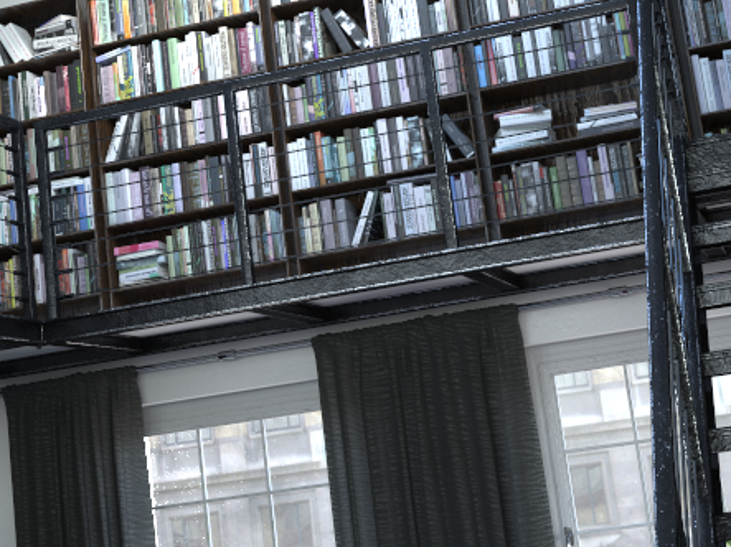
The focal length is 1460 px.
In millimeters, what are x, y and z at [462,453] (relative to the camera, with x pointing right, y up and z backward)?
(414, -761, -6256)

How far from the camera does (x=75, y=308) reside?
700 cm

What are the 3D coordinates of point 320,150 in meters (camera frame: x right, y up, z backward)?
(-0.20, 0.54, -6.44)

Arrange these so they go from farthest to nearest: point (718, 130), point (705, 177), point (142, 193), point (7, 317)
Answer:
point (142, 193) → point (718, 130) → point (7, 317) → point (705, 177)

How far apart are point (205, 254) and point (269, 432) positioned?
2.93 ft

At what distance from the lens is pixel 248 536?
6.78 m

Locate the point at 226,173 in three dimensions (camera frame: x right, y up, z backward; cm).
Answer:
(-62, 45, -656)

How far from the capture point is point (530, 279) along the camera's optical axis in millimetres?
6292

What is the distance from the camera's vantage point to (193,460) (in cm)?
691

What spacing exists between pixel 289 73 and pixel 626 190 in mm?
1462

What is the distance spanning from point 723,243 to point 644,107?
64 centimetres

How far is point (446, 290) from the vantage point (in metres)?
6.40

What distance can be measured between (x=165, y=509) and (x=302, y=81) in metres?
2.08

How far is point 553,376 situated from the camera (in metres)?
6.40

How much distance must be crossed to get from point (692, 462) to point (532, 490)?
321 cm

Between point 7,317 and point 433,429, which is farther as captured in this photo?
point 433,429

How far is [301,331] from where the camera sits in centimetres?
665

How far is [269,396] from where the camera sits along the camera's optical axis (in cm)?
680

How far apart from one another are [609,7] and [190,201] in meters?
2.19

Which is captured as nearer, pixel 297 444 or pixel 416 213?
pixel 416 213

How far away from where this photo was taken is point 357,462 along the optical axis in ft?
21.0

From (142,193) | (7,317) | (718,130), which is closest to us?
(7,317)

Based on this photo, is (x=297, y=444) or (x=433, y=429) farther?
(x=297, y=444)
